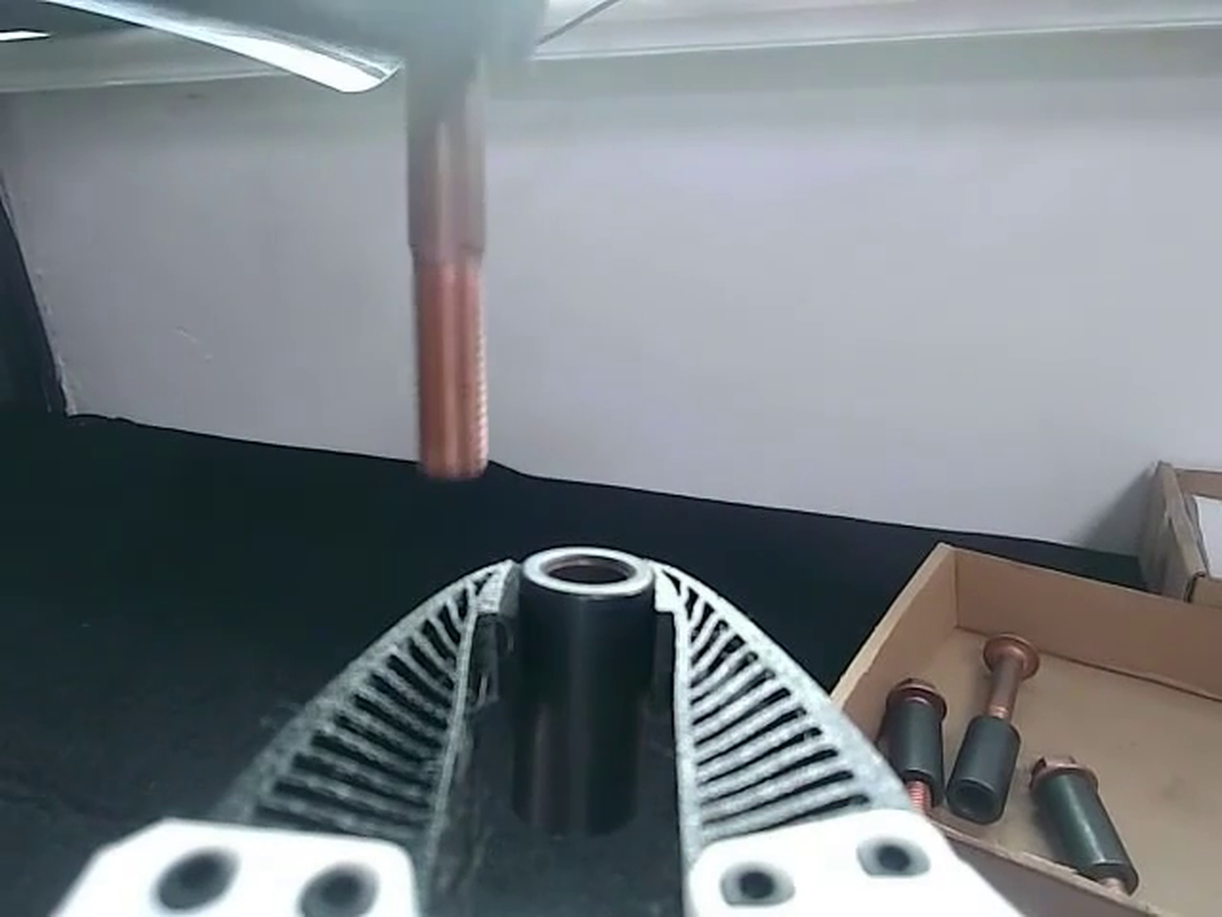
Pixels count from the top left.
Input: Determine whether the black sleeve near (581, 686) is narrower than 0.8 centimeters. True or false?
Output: False.
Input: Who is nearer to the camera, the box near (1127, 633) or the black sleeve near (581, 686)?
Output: The black sleeve.
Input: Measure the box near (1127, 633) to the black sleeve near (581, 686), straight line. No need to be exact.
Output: Roughly 32 centimeters.
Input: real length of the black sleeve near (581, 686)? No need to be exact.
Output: Roughly 4 centimeters.
